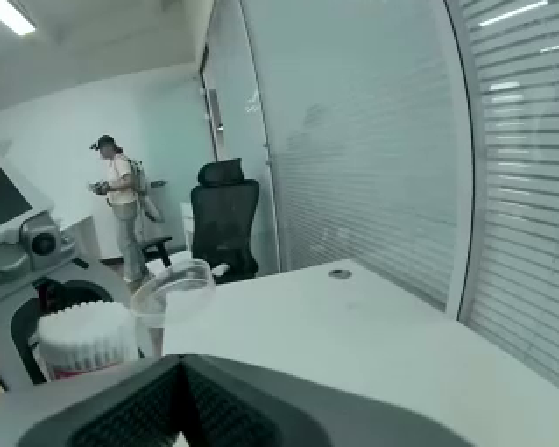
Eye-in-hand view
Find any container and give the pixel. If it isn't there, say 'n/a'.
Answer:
[84, 335]
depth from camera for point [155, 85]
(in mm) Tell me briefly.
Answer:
Roughly 2768 mm from the viewpoint.
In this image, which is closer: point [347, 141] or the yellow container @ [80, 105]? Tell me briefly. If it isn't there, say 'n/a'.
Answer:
n/a
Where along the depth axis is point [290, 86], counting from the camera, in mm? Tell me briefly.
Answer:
I'd estimate 1053 mm.
